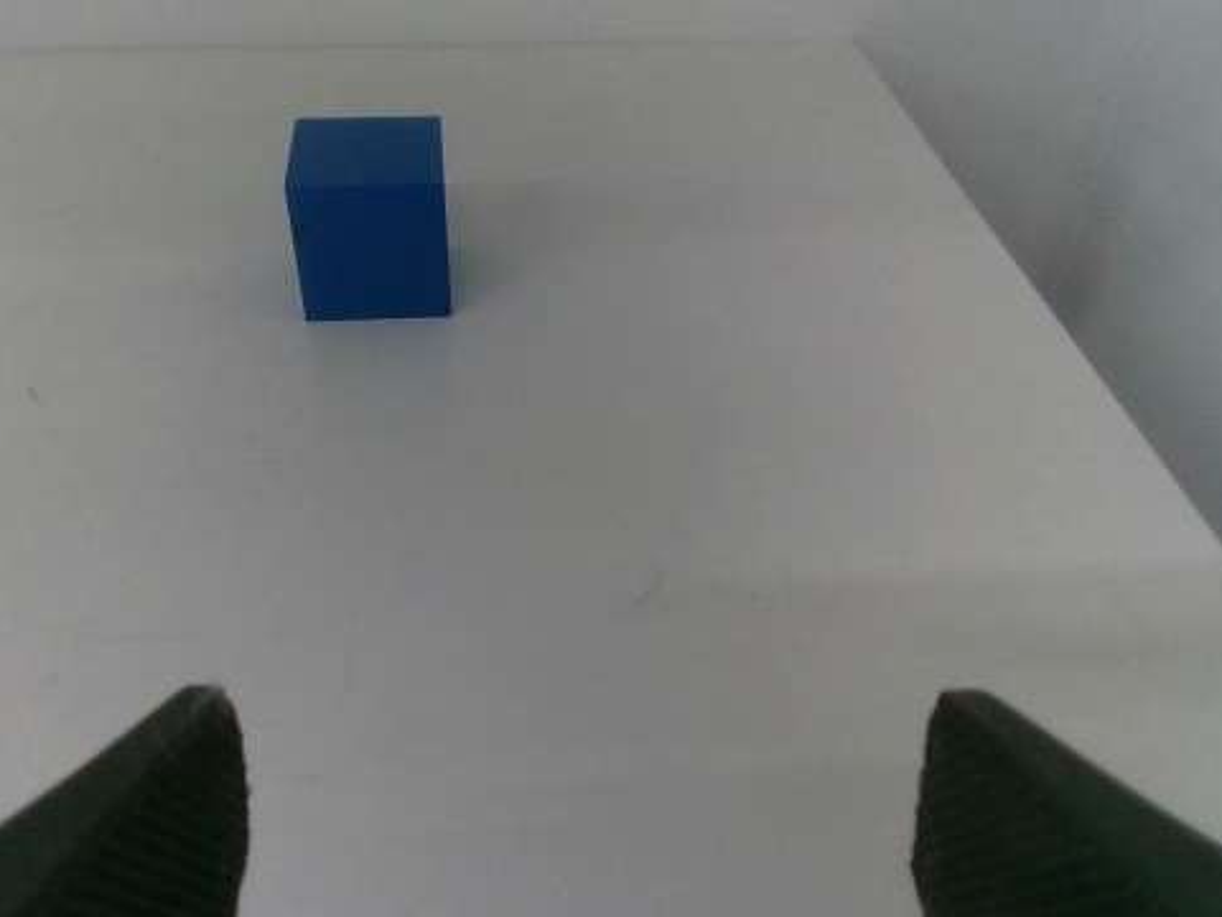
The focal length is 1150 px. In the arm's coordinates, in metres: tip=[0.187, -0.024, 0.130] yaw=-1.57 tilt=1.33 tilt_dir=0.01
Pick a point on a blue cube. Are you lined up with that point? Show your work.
Blue cube: at (370, 217)
Spot straight below the gripper: below the image
Offset right in the image ≈ -0.059 m
Offset up in the image ≈ 0.270 m
Image right, in the arm's axes = (cos(yaw), sin(yaw)) = (cos(-1.57), sin(-1.57)) = (0.001, -1.000)
Image up, in the arm's axes = (-sin(yaw), cos(yaw)) = (1.000, 0.001)
Move = offset right · image right + offset up · image up = -0.059 · (0.001, -1.000) + 0.270 · (1.000, 0.001) = (0.270, 0.059) m
New position = tip + move = (0.187, -0.024) + (0.270, 0.059) = (0.457, 0.035) m
Length of the move = √(0.270² + 0.059²) = 0.276 m
Lined up (within 0.02 m)? 0.276 ≥ 0.02, so no
